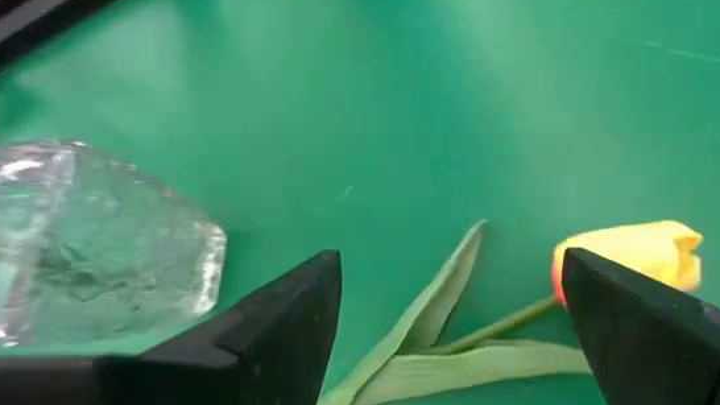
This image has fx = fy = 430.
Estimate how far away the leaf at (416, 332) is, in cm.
17.8
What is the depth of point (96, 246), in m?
0.16
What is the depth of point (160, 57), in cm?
29.9
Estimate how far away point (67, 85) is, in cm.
32.5
